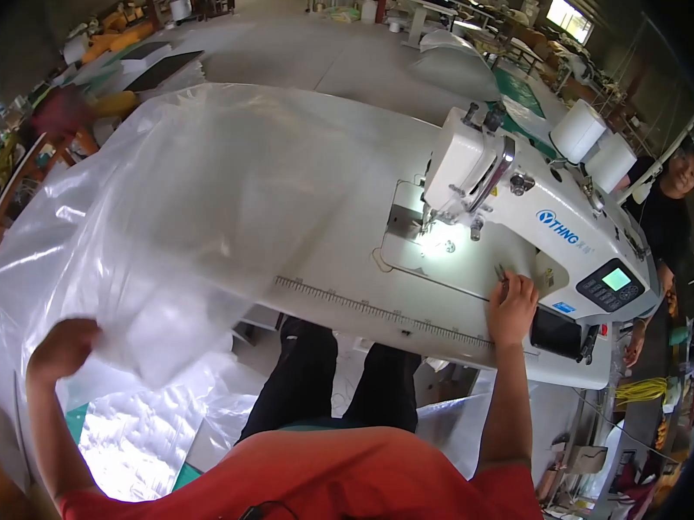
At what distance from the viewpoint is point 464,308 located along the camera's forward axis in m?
0.393

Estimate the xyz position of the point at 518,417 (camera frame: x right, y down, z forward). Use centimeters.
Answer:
(25.3, 22.0, 27.5)

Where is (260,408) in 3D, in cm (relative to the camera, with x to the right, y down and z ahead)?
(-17.1, 30.3, 46.5)

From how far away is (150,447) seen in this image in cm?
64.4

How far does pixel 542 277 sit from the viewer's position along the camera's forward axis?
397 mm

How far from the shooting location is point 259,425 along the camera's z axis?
451mm

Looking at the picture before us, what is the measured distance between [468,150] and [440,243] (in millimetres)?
219

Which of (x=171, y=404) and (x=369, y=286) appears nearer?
(x=369, y=286)

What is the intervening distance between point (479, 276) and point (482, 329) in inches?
3.55

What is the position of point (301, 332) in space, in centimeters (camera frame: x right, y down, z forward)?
(-9.4, 15.2, 54.2)

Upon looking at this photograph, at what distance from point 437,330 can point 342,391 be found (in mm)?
710

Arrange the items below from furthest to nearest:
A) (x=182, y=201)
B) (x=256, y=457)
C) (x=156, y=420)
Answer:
(x=156, y=420) > (x=182, y=201) > (x=256, y=457)

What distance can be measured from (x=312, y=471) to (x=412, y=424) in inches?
14.01

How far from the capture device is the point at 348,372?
97.6cm

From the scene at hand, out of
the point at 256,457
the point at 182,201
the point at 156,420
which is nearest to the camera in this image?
the point at 256,457

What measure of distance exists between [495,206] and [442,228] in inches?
6.48

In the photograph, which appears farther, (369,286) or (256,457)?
(369,286)

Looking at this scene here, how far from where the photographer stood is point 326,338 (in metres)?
0.566

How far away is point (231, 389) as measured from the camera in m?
0.823

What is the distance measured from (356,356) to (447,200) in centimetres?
81.0

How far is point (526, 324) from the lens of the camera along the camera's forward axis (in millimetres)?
352

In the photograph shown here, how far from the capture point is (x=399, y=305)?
38.5cm

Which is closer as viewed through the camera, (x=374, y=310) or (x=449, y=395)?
(x=374, y=310)
